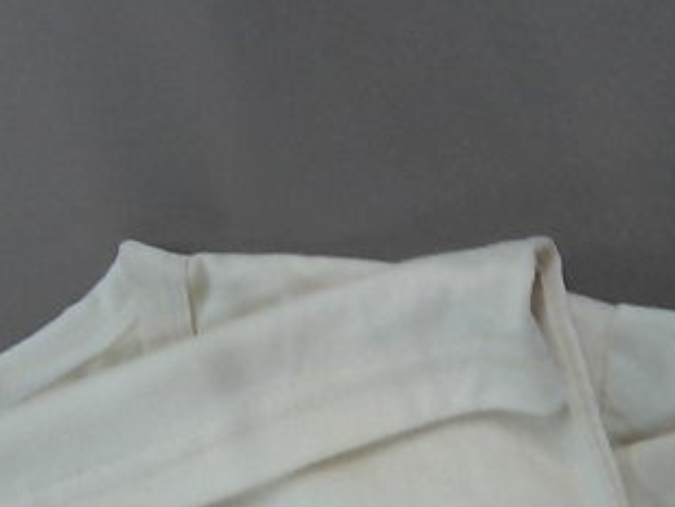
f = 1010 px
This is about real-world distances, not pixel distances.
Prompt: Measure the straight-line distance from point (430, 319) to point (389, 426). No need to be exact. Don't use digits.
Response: One inch.

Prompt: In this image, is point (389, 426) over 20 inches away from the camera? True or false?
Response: False.

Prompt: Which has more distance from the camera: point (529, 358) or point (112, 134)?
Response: Point (112, 134).

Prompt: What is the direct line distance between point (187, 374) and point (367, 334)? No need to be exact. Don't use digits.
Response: Two inches.

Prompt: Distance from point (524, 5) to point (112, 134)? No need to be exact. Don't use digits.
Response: Five inches.

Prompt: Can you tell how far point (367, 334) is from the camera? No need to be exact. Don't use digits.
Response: Ten inches.

